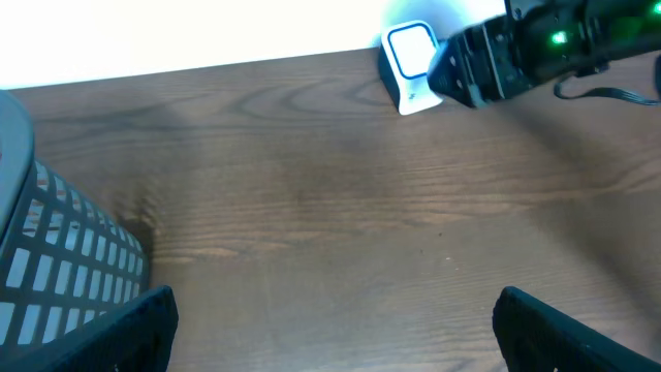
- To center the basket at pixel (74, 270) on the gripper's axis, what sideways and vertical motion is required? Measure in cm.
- It's 22.4 cm left and 12.0 cm down in the gripper's frame.
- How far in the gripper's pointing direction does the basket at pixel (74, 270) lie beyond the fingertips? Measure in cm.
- The basket at pixel (74, 270): 15.5 cm.
